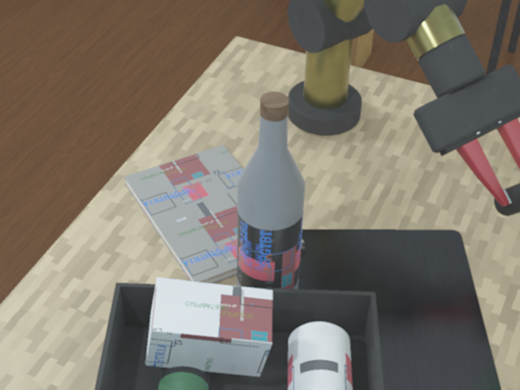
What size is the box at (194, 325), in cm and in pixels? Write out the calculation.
Physical size ≈ 12.6 cm
Edge pixels: (151, 321), (271, 334)
Size in the image = √((271 − 151)² + (334 − 321)²) = 121 px
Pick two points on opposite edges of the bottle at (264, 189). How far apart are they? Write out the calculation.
Physical size ≈ 7.4 cm
Edge pixels: (237, 188), (303, 191)
Size in the image = √((303 − 237)² + (191 − 188)²) = 66 px
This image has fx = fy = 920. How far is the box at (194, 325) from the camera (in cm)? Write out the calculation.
Depth = focal length × physical size / size in the image = 920 × 12.6 / 121 = 95.8 cm
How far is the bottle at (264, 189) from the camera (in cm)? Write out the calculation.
Depth = focal length × physical size / size in the image = 920 × 7.4 / 66 = 103.2 cm
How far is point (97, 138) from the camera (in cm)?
281.3
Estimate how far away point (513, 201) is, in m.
1.120
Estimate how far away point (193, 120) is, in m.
1.422
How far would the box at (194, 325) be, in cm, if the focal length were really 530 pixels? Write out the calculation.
Depth = focal length × physical size / size in the image = 530 × 12.6 / 121 = 55.2 cm
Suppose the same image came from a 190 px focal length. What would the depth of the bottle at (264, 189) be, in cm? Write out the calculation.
Depth = focal length × physical size / size in the image = 190 × 7.4 / 66 = 21.3 cm
